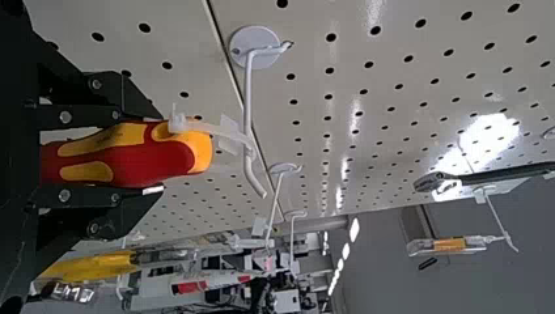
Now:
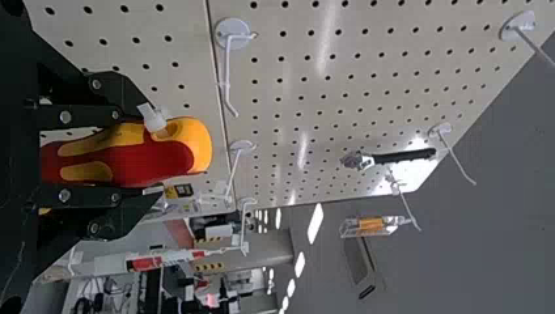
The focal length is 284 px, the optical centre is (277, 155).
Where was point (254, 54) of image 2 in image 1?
[290, 69]
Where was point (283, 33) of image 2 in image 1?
[331, 36]
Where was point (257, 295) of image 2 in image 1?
[312, 255]
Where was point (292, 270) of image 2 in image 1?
[347, 234]
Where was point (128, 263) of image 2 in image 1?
[174, 287]
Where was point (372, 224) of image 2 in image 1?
[451, 245]
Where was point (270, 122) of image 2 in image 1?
[318, 142]
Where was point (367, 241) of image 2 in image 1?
[426, 207]
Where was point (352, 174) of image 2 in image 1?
hidden
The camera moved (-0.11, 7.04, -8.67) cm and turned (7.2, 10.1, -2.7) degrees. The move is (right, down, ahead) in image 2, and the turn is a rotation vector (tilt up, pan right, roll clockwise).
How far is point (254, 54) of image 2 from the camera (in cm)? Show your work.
Same point in image 1: (290, 69)
Lens distortion: small
With the camera's turn undone = (290, 69) rotated by (-7.2, -10.1, 2.7) degrees = (243, 106)
Disparity in y = 106 - 54 = 52 px
Pixels from centre = 106 - 155 = -49 px
Depth = (focal length · move down - pixels from centre · move ahead) / disparity = (284 · 7.04 - (-49) · (-8.67)) / 52 = (1999.36 - 424.83) / 52 = 1574.53 / 52 = 30.3 cm
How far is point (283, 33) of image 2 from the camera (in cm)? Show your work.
Same point in image 1: (331, 36)
Lens distortion: small
With the camera's turn undone = (331, 36) rotated by (-7.2, -10.1, 2.7) degrees = (283, 79)
Disparity in y = 79 - 33 = 46 px
Pixels from centre = 79 - 155 = -76 px
Depth = (focal length · move down - pixels from centre · move ahead) / disparity = (284 · 7.04 - (-76) · (-8.67)) / 46 = (1999.36 - 658.92) / 46 = 1340.44 / 46 = 29.1 cm
